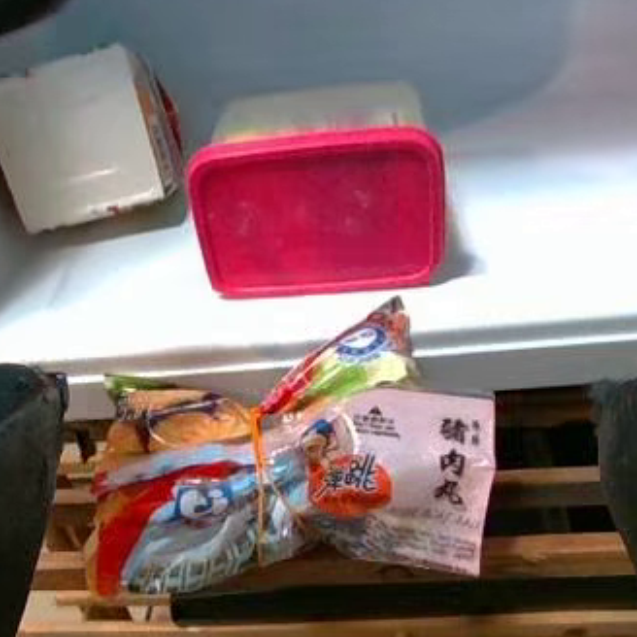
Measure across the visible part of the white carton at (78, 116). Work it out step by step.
Real span: about 7.0 cm
Opposite edges: (59, 58), (112, 217)
Apparent span = sqrt((112 - 59)^2 + (217 - 58)^2) = 168 px
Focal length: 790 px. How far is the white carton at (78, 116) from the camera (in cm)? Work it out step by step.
Distance from the camera = focal length * real span / apparent span = 790 * 7.0 / 168 = 32.9 cm
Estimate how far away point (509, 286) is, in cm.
29.2
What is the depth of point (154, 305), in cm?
31.3
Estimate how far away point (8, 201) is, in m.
0.350
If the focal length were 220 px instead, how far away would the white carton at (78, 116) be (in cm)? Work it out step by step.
Distance from the camera = focal length * real span / apparent span = 220 * 7.0 / 168 = 9.2 cm
